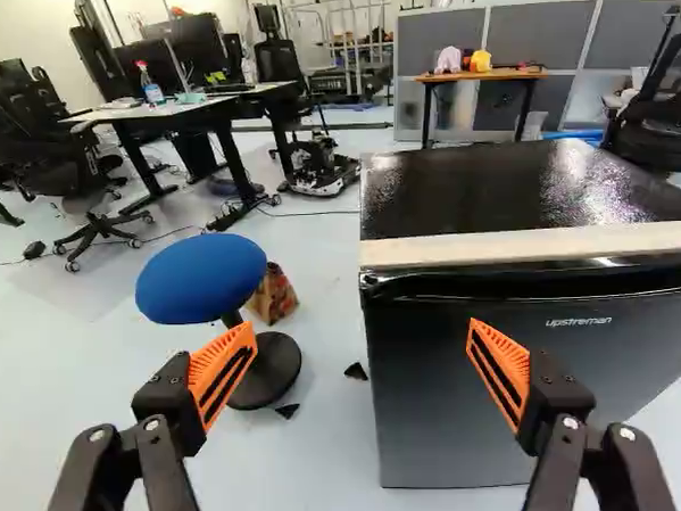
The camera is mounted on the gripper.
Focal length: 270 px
Is pixel 563,271 farther from the camera than pixel 374,145? Reply YES or NO.
NO
Who's closer to the camera, pixel 272,112 or pixel 520,417?
pixel 520,417
If you stretched a string from pixel 563,271 straight to pixel 544,16, how long would it be?
3.06m
Pixel 544,16 vs pixel 445,403: is the first one farther from the camera? Reply YES or NO.
YES
What's the camera's distance to pixel 355,327?
1.22m
